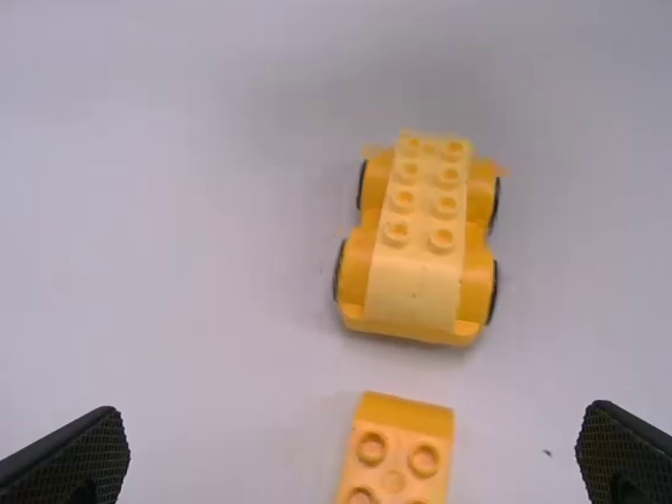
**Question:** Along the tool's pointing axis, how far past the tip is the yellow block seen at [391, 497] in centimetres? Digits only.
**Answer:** 2.3

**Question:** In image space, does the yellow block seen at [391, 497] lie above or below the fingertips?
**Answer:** below

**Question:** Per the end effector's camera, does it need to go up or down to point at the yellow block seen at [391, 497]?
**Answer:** down

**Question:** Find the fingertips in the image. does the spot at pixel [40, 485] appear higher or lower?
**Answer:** lower

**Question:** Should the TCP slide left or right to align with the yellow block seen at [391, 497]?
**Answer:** right

